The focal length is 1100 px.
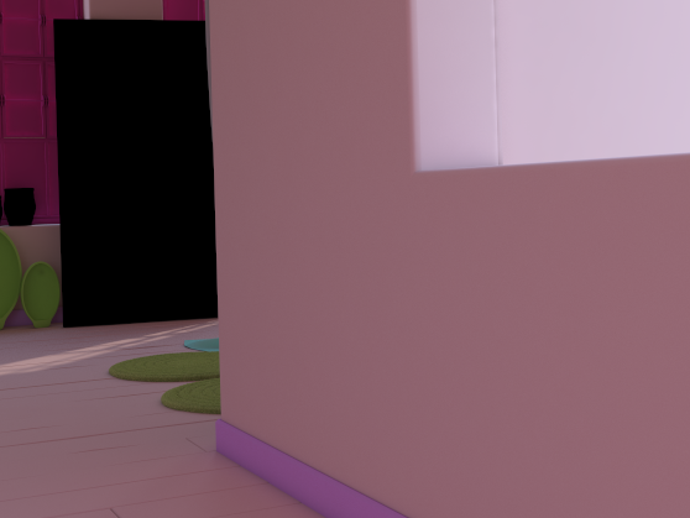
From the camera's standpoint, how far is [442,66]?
8.30ft

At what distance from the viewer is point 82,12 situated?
8.19 metres

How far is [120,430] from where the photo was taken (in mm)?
4226

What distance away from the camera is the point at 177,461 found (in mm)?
3710

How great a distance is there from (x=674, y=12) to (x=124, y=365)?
3631 millimetres

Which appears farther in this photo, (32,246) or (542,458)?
(32,246)

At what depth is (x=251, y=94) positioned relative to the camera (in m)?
3.41

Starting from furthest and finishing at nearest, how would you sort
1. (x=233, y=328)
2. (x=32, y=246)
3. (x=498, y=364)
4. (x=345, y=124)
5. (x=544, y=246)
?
(x=32, y=246) → (x=233, y=328) → (x=345, y=124) → (x=498, y=364) → (x=544, y=246)

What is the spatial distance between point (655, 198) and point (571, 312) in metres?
0.31

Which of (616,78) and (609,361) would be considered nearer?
(609,361)

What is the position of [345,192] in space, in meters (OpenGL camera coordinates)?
(0.00, 0.17, -2.84)

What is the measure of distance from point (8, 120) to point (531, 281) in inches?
261

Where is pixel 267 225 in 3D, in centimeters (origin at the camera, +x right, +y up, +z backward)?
(-23, 10, -334)

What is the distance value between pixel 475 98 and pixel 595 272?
2.52ft

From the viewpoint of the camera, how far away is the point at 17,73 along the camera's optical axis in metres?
8.03

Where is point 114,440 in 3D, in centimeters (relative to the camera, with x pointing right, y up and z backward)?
(-84, -66, -407)

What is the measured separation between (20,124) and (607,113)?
6079 mm

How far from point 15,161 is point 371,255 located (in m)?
5.92

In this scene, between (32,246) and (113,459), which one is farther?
(32,246)

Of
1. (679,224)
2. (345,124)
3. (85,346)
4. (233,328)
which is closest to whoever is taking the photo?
(679,224)

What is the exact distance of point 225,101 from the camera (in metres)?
3.63

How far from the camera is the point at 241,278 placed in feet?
11.7

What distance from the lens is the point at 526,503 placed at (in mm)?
2171
